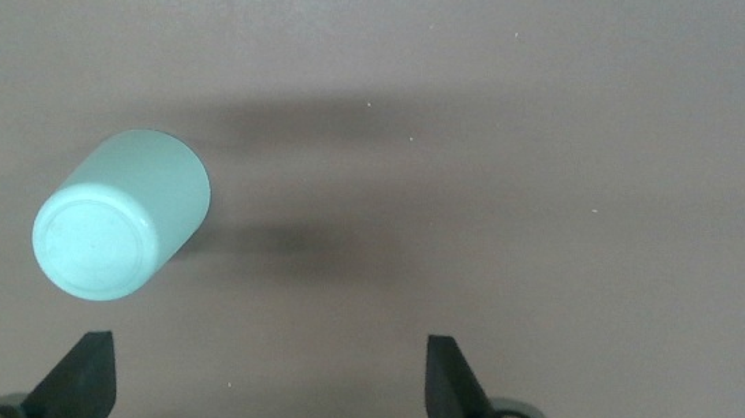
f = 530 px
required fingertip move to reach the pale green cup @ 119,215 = Left 71 mm; up 26 mm; forward 68 mm
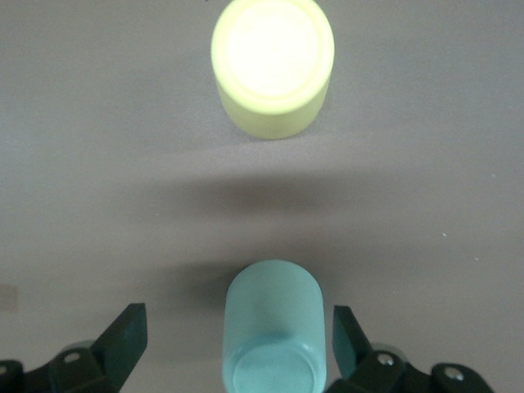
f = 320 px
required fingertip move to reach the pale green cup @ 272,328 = Right 15 mm; down 9 mm; forward 0 mm
